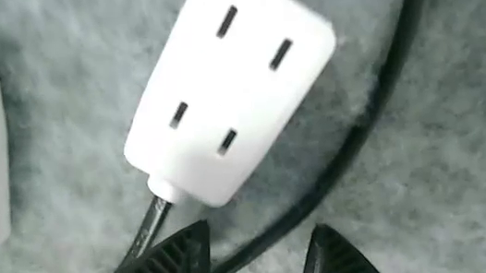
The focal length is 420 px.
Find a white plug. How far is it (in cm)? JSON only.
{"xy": [248, 50], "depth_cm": 8.2}
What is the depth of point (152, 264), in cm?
10.3
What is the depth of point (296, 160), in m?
0.111
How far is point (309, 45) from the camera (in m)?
0.081
